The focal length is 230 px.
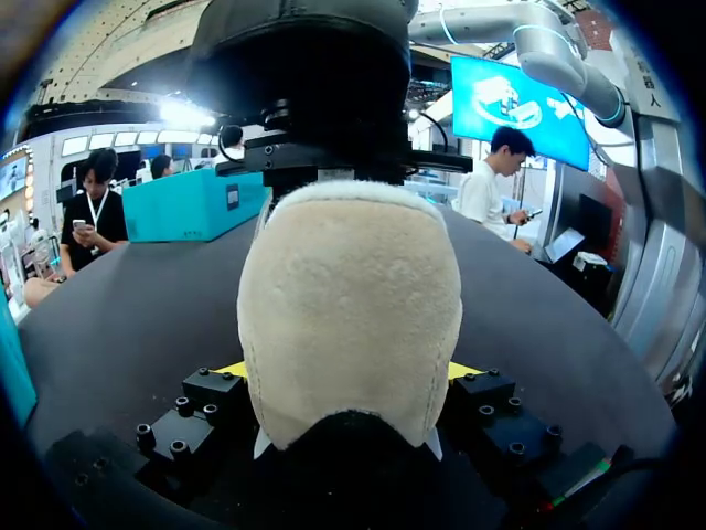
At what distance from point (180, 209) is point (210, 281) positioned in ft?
0.758

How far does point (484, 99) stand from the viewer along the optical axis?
102.0cm

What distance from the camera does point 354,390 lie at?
50mm

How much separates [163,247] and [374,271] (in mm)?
484

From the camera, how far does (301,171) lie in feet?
0.342

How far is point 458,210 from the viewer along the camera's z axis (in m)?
1.067

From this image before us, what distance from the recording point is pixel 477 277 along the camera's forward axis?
28.7 cm

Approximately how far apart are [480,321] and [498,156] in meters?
1.197

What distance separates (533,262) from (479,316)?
0.284 meters

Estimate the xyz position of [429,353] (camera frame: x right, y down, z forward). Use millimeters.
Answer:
(19, 20, 53)

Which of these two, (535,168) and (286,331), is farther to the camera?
(535,168)

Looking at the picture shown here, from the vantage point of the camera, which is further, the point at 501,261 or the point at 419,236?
the point at 501,261

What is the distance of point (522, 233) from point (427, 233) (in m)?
2.085

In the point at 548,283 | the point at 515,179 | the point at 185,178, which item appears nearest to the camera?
the point at 548,283

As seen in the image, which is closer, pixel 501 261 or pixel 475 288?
pixel 475 288

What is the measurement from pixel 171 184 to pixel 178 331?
33.9cm

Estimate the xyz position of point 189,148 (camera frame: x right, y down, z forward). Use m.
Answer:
(-4.056, -3.061, 4.227)

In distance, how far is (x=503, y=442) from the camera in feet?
0.124

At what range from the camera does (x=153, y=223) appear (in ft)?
1.206

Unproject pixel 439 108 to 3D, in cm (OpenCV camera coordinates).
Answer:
(211.4, -384.1, 428.3)

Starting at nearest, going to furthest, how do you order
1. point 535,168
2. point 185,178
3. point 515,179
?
1. point 185,178
2. point 535,168
3. point 515,179

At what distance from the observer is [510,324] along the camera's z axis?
0.192 m

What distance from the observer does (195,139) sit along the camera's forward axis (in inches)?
169.63
